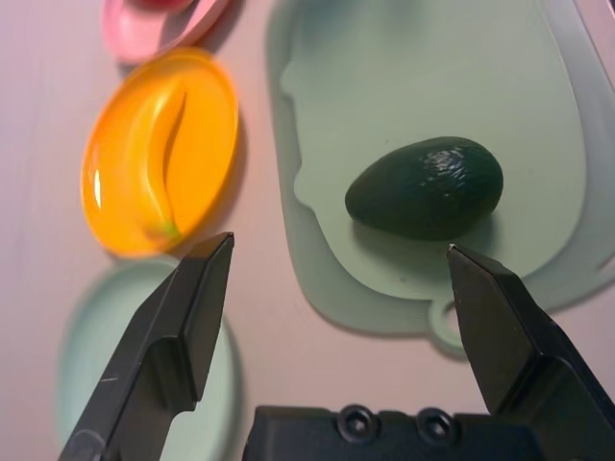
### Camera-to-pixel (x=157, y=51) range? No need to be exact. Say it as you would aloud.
thirty-eight centimetres

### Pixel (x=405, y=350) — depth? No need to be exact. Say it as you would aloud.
twenty-four centimetres

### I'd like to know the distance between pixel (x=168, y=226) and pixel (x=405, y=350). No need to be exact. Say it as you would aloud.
twenty-two centimetres

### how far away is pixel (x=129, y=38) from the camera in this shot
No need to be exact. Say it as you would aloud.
forty-two centimetres

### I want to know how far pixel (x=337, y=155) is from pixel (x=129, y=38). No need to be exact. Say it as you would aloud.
thirty-one centimetres

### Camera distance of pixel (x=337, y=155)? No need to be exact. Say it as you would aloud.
twenty-nine centimetres

